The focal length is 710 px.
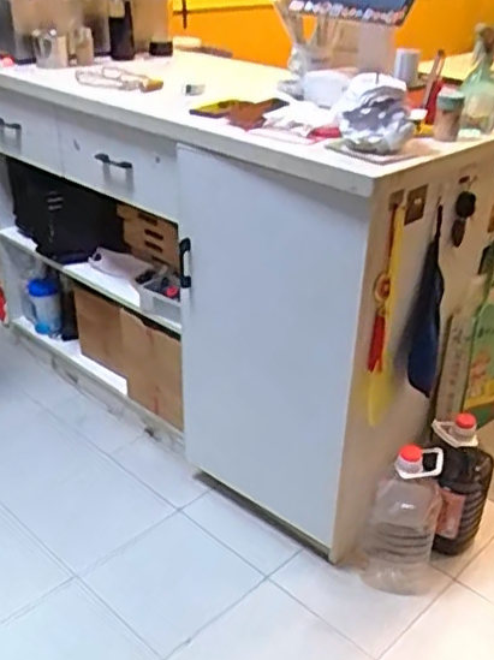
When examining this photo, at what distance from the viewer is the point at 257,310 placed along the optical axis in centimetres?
148.4

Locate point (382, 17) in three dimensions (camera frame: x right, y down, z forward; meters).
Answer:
(0.259, -0.594, 1.379)

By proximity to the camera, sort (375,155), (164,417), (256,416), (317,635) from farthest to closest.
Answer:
1. (164,417)
2. (256,416)
3. (317,635)
4. (375,155)

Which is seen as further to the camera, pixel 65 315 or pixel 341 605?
pixel 65 315

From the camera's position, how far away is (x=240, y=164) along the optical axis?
1.358 meters

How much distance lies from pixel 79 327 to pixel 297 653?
1.122 m

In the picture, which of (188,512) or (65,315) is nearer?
(188,512)

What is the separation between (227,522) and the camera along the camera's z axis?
166.4 cm

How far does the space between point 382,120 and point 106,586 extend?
3.562ft

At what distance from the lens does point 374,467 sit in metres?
1.444

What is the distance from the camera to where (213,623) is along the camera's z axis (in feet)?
4.630

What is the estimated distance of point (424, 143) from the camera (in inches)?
51.92

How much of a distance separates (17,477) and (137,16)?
52.70 inches

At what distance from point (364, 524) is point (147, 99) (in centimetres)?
104.1

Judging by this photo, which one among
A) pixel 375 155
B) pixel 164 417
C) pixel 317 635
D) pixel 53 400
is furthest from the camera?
pixel 53 400

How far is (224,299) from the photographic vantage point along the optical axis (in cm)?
153.0

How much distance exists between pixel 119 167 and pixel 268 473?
76.3 cm

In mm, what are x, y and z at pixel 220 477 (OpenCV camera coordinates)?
(-63, 355, 1698)

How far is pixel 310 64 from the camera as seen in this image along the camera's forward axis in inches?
63.14

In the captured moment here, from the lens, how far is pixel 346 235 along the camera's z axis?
1.230 metres

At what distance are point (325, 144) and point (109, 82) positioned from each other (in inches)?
25.20

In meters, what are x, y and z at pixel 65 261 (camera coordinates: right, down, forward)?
(-0.497, -0.187, 1.971)

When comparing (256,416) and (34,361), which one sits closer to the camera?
(256,416)
